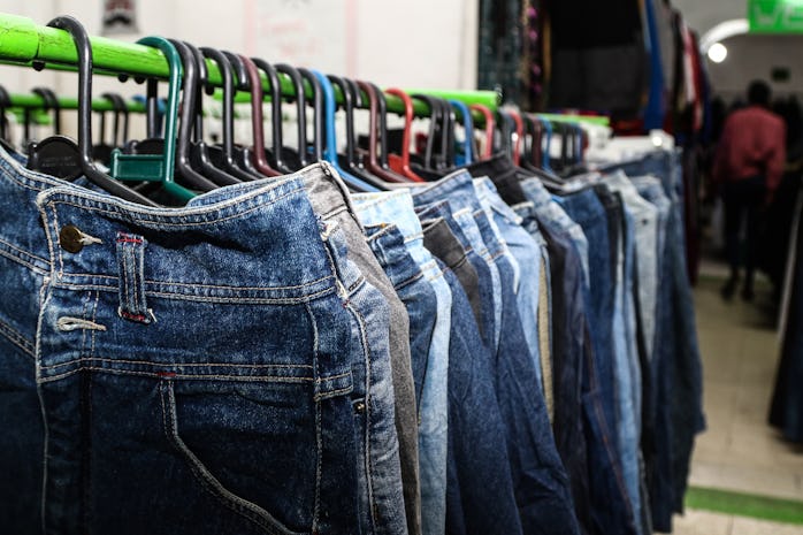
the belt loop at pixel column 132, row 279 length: 2.4 in.
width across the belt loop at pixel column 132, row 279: 0.7 in.
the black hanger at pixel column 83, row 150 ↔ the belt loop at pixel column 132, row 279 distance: 4.7 in.
